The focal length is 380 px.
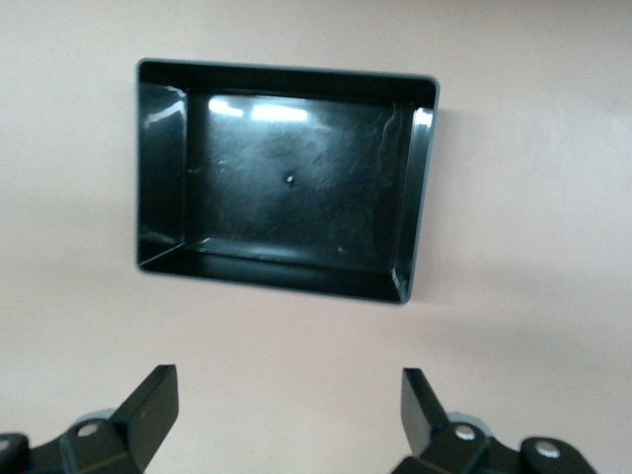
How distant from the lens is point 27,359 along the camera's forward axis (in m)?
0.609

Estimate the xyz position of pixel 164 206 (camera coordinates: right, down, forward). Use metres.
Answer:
(-0.201, -0.041, 0.496)

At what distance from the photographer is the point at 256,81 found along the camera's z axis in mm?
454

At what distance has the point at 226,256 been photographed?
1.747 feet

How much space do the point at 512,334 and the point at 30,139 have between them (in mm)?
730

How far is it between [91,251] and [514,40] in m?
0.637

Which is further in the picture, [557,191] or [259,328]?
[259,328]

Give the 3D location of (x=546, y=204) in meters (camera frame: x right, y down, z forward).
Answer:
(0.289, -0.043, 0.480)

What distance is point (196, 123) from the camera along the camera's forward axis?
511 mm

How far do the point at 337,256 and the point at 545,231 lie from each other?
0.270 meters

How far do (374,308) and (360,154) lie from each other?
0.210 m

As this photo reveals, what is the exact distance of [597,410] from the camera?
51.7 cm

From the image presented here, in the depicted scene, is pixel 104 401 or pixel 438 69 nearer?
pixel 438 69

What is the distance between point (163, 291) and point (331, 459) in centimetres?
35.9

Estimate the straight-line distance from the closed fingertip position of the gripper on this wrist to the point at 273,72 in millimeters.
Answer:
347

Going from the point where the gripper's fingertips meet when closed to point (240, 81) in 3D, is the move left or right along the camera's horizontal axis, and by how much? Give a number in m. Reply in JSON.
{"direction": "left", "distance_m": 0.084}

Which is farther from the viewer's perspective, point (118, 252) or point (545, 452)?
point (118, 252)

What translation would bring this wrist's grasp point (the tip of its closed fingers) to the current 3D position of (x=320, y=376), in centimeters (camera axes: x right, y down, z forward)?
(1.4, 14.2, 39.2)

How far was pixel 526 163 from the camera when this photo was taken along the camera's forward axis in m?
0.475

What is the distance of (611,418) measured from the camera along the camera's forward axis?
517 mm

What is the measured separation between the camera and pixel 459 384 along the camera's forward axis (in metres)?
0.534

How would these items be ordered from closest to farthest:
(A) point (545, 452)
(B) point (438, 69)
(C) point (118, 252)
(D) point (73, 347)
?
(A) point (545, 452), (B) point (438, 69), (C) point (118, 252), (D) point (73, 347)

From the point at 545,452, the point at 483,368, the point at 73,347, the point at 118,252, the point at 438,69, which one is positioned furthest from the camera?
the point at 73,347

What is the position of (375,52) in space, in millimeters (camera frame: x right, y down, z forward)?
(71, -231, 473)

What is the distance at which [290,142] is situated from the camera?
503 mm

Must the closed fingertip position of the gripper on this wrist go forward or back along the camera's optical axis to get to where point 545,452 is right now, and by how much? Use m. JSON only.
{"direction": "back", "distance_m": 0.070}

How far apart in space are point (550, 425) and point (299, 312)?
38.4cm
